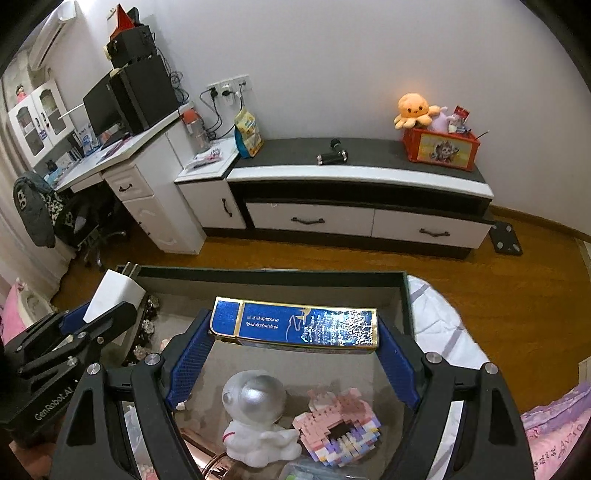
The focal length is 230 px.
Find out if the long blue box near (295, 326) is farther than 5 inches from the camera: no
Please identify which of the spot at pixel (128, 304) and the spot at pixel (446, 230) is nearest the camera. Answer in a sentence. Measured from the camera, the closer of the spot at pixel (128, 304) and the spot at pixel (446, 230) is the spot at pixel (128, 304).
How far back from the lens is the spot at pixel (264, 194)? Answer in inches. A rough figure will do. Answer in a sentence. In this image, the depth of the spot at pixel (264, 194) is roughly 40 inches.
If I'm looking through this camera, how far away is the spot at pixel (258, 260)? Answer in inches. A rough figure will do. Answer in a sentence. Looking through the camera, the spot at pixel (258, 260) is about 46 inches away.
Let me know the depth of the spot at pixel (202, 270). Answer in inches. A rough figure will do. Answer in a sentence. Measured from the camera, the spot at pixel (202, 270) is 7 inches away.
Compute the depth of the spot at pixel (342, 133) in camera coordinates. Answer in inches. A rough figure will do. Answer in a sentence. The spot at pixel (342, 133) lies at roughly 40 inches from the camera.
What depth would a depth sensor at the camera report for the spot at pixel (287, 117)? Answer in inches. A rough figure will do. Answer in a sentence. From the viewpoint of this photo, the spot at pixel (287, 117) is 40 inches away.
